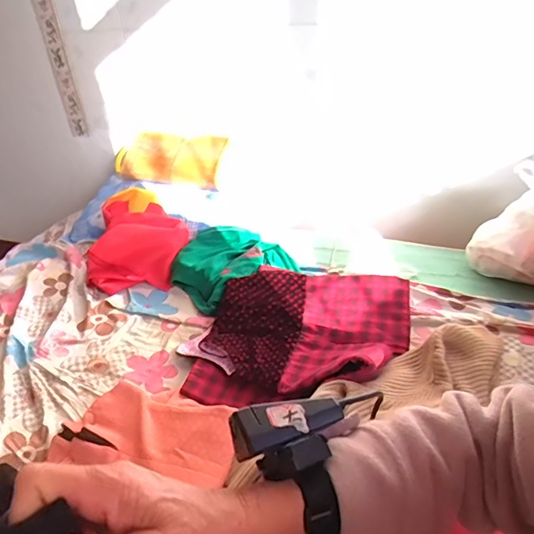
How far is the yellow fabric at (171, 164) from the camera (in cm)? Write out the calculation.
Endpoints: (117, 152), (219, 165)
True size ≈ 28.8 cm
Apparent size = √((219 − 117)² + (165 − 152)²) = 103 px
Focal length ≈ 460 px
Distance from the camera = focal length × true size ÷ apparent size = 460 × 28.8 ÷ 103 = 128.6 cm
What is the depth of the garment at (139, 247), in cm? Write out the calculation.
Endpoints: (134, 187), (134, 285)
True size ≈ 24.7 cm
Apparent size = 285 − 187 = 98 px
Distance from the camera = focal length × true size ÷ apparent size = 460 × 24.7 ÷ 98 = 115.9 cm
